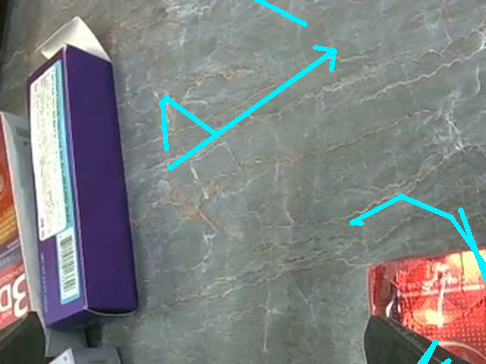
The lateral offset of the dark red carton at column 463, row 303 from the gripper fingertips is 8.8 cm right.
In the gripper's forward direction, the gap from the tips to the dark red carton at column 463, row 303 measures 3.2 cm.
